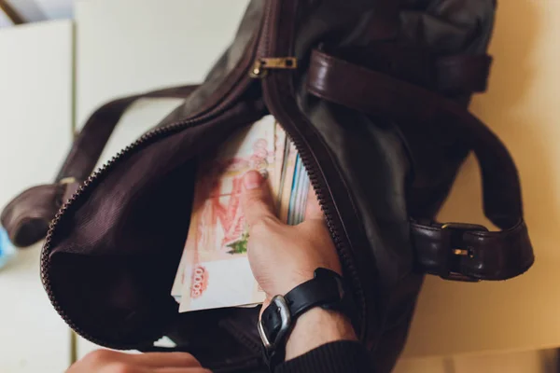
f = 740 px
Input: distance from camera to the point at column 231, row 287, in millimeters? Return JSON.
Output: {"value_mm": 545}
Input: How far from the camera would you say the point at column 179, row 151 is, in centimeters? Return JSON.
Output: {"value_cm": 53.8}
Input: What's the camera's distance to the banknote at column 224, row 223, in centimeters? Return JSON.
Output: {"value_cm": 56.3}
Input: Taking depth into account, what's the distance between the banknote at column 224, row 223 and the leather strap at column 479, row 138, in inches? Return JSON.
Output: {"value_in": 8.0}
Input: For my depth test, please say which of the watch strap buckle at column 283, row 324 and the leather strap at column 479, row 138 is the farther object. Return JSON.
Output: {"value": "leather strap"}
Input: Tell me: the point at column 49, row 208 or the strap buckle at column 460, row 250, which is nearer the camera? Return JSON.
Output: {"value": "strap buckle at column 460, row 250"}
